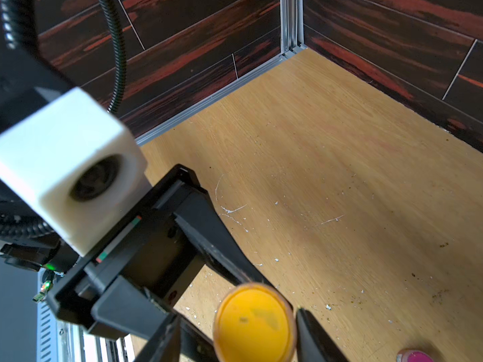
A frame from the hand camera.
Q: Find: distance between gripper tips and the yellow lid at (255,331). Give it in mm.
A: 10 mm away.
